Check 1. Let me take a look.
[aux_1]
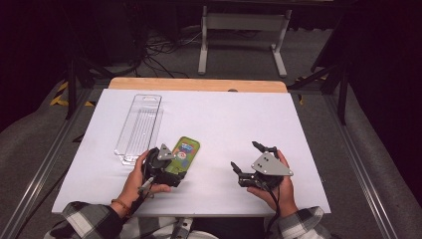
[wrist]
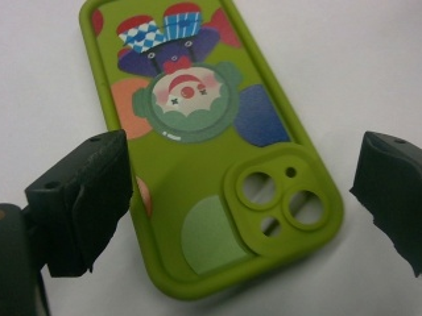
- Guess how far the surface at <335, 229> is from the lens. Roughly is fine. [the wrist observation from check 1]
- It's about 4 inches away.
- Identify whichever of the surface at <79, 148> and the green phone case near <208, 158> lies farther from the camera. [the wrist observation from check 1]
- the green phone case near <208, 158>
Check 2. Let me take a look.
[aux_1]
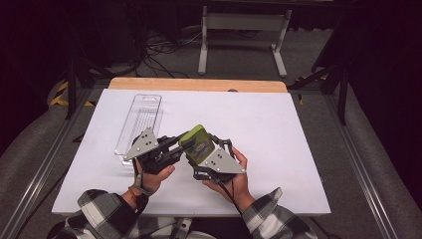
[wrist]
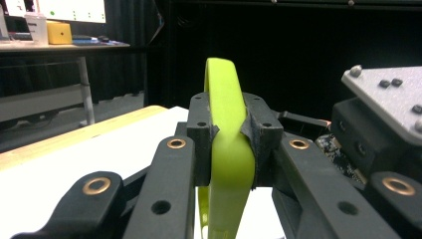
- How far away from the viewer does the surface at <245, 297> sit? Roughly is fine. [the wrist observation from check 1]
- The depth is 4 inches.
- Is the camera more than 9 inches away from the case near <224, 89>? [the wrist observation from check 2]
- no
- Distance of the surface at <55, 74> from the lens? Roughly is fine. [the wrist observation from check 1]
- 6 inches.
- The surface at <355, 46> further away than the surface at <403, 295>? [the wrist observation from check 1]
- yes
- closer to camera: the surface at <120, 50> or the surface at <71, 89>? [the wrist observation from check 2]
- The surface at <120, 50> is closest.
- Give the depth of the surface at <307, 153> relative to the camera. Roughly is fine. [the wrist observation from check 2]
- I'd say 3 inches.
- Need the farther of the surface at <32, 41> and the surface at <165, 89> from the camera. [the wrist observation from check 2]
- Farther: the surface at <165, 89>
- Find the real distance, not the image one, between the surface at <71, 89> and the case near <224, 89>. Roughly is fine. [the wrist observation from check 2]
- Roughly 73 inches in a straight line.
